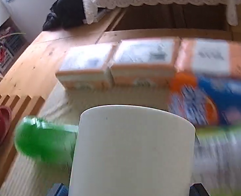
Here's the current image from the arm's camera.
The range from the camera to the plain white cup at column 129, row 194 is 8.2 centimeters.
The distance from the surface at column 195, row 73 to the plain white cup at column 129, row 194 is 22.9 centimeters.
In this image, the depth of the surface at column 99, row 161 is roughly 9.2 centimeters.
The estimated depth of the surface at column 110, row 126 from the camera is 9.7 centimeters.
A string stretched from the surface at column 183, row 149 to the surface at column 110, row 126 would measure 3.9 centimeters.
Measured from the camera, the farther of the surface at column 177, row 149 and the surface at column 14, row 121 is the surface at column 14, row 121.
